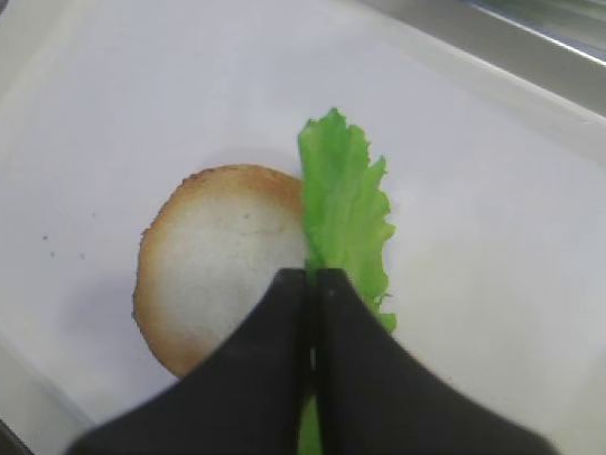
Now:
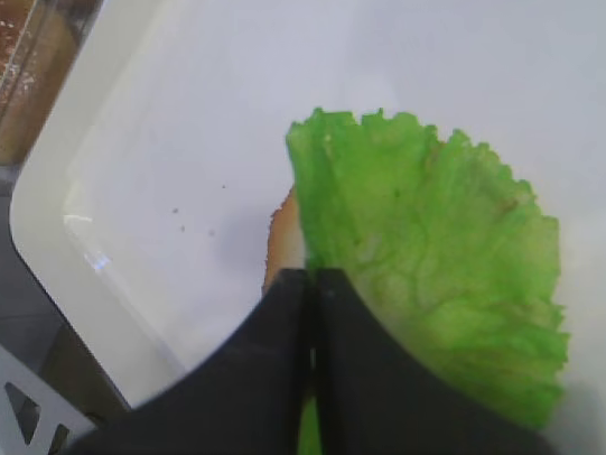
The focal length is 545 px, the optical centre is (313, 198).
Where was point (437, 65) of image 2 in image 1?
[278, 117]
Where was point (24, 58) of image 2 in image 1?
out of view
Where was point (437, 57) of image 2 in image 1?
[277, 111]
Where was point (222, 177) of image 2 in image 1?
[92, 206]
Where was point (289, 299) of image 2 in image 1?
on the gripper
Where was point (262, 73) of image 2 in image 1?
[132, 117]
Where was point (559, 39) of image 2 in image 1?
[361, 103]
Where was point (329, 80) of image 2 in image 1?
[192, 125]
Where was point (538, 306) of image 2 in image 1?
hidden
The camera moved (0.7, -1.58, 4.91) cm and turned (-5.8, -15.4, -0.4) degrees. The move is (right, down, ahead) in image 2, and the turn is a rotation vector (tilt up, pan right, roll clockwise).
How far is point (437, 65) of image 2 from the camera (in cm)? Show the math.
Match in image 1: (278, 117)
Lens distortion: small
Corrected for the turn = (278, 117) rotated by (5.8, 15.4, 0.4) degrees = (428, 57)
Shift in x = 428 - 437 = -9 px, too small to triangulate
Depth by eye: about 19.6 cm
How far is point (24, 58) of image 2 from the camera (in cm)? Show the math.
Match in image 1: out of view, so can't triangulate
Depth by eye: about 25.0 cm
